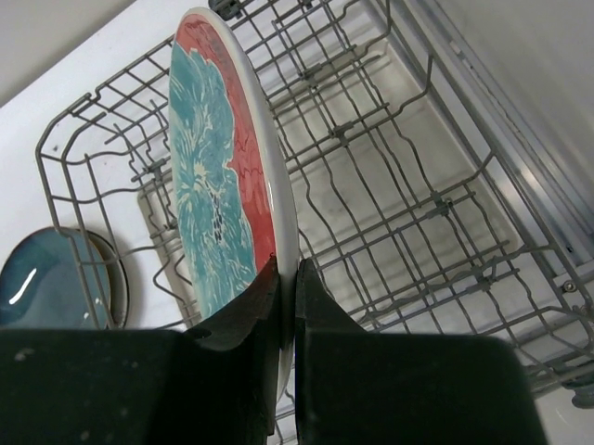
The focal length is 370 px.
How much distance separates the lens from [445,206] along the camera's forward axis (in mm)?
369

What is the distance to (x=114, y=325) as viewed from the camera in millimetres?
473

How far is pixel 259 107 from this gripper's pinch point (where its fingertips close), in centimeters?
6.3

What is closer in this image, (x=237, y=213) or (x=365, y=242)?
(x=237, y=213)

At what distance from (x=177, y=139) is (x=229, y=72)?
12.8cm

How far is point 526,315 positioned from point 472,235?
0.094 m

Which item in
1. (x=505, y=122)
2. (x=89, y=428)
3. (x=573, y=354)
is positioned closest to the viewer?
(x=89, y=428)

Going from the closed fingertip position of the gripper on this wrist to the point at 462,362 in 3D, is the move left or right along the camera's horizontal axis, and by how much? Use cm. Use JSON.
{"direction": "right", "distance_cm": 2.0}

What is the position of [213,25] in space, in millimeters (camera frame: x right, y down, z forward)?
(-38, -81, 150)

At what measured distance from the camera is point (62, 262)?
54.1 cm

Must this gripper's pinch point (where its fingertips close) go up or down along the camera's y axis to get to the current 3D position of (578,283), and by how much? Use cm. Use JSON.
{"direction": "down", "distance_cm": 2.8}

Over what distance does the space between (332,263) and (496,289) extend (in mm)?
166

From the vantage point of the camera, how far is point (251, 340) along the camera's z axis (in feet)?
0.227

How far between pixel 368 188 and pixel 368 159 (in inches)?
1.31

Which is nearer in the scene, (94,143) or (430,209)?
(430,209)

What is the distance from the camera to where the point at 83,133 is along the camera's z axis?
1.934 ft

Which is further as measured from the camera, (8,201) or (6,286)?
(8,201)

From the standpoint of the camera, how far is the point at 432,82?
365 millimetres

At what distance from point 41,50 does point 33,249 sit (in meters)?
0.335

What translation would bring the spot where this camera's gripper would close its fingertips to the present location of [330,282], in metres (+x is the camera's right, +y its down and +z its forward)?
(0.034, 0.049, 0.252)

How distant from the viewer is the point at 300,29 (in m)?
0.449

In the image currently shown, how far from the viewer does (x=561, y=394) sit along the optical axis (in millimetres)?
360

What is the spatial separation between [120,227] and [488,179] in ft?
1.636

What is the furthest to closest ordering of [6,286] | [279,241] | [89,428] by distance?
[6,286] > [279,241] > [89,428]

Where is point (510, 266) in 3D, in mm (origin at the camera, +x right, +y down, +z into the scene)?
(200, 45, 350)

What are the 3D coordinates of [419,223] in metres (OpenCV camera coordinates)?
(0.121, 0.004, 0.382)

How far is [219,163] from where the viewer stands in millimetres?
227
